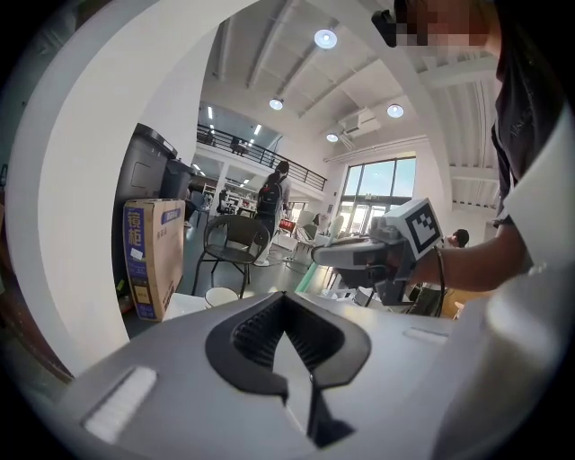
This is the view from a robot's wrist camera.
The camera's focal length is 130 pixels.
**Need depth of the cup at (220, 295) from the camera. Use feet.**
0.9 feet

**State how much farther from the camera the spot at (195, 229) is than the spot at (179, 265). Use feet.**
6.0 feet

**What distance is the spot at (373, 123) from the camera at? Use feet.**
12.8 feet

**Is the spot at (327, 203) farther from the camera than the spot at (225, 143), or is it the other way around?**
the spot at (327, 203)

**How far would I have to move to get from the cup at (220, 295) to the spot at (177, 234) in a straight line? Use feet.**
3.0 feet

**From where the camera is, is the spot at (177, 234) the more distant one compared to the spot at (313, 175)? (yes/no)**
no

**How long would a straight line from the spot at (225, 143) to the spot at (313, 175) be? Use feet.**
14.8 feet

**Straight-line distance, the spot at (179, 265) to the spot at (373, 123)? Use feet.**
22.3 feet

